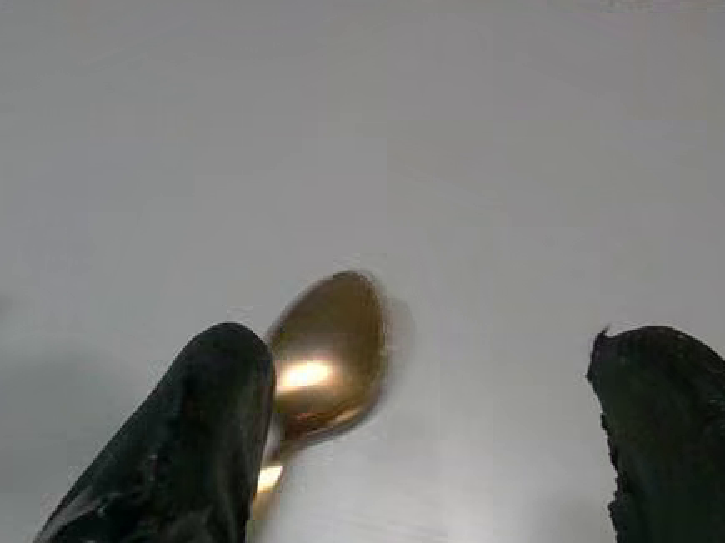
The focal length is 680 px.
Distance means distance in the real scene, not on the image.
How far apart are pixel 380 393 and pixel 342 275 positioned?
50mm

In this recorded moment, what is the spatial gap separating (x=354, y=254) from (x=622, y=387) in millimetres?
185

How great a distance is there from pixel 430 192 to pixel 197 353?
23.4 centimetres

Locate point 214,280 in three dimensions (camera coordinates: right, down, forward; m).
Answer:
(-0.056, 0.004, 0.259)

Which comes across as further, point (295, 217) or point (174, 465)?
point (295, 217)

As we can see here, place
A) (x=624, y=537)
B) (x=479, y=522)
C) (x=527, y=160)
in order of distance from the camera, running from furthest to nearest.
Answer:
(x=527, y=160) → (x=479, y=522) → (x=624, y=537)

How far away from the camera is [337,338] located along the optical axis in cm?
21.5

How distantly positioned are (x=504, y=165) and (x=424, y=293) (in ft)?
0.37

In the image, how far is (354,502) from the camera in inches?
7.14

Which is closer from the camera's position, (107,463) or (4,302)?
(107,463)

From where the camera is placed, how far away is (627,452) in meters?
0.09

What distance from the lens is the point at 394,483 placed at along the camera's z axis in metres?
0.19

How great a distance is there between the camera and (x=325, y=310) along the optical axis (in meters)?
0.22

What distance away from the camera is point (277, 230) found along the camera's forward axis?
286 mm

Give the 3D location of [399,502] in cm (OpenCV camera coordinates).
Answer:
(1.0, 6.3, 18.1)

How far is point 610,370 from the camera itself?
98 mm

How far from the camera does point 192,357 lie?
88mm

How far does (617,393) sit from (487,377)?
123 millimetres

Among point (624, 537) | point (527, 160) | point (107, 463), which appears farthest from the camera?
point (527, 160)

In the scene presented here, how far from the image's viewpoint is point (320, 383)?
20.5cm

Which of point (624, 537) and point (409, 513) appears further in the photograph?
point (409, 513)

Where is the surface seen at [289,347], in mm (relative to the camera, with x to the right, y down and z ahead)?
(-23, 24, 214)

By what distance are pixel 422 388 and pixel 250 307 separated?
2.83 inches
